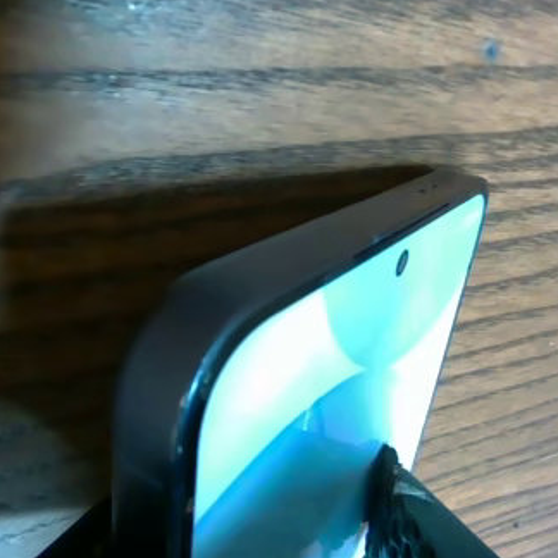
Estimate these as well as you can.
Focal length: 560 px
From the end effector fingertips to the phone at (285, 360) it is 1.7 inches.
